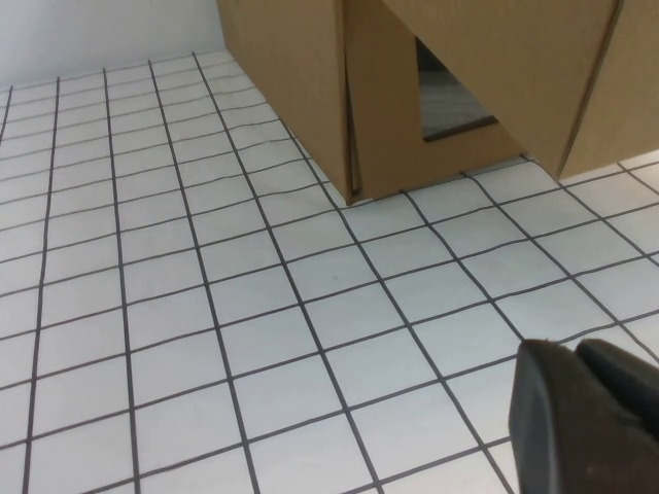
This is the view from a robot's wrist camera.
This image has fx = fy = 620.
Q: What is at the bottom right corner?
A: It is a dark, rounded piece that looks like part of the gripper.
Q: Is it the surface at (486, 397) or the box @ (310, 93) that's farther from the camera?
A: Farther: the box @ (310, 93)
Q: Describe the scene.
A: A white surface marked with a grid of black lines fills most of the view. A brown cardboard structure with a rectangular opening stands on it toward the top right. A dark gripper tip shows at the bottom right corner.
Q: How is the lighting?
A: Fairly even, without harsh shadows.
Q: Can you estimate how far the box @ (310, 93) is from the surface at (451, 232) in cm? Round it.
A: Roughly 14 cm.
